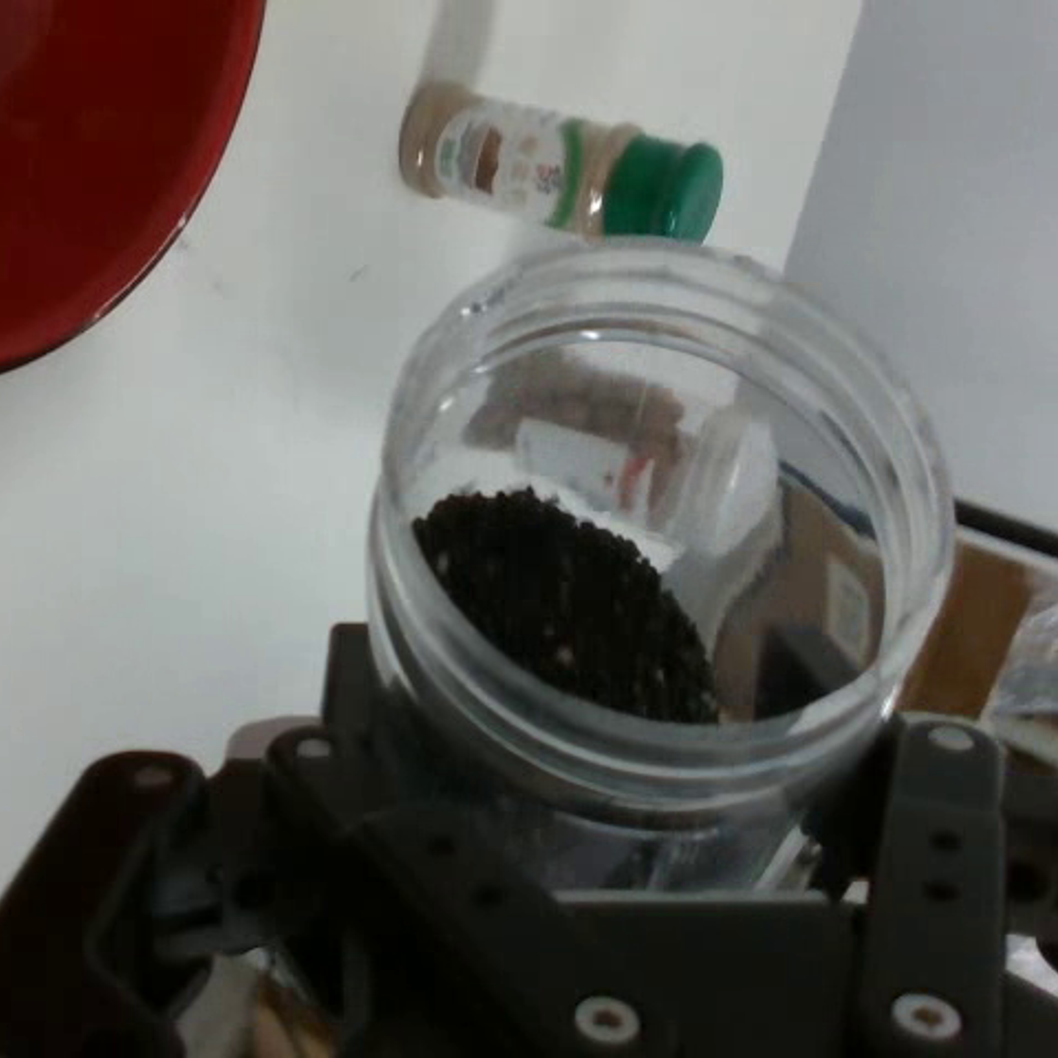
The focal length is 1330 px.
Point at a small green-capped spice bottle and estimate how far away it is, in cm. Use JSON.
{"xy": [587, 177], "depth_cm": 41.0}
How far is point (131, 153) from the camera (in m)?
0.28
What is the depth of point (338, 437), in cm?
47.8
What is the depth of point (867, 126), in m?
0.96
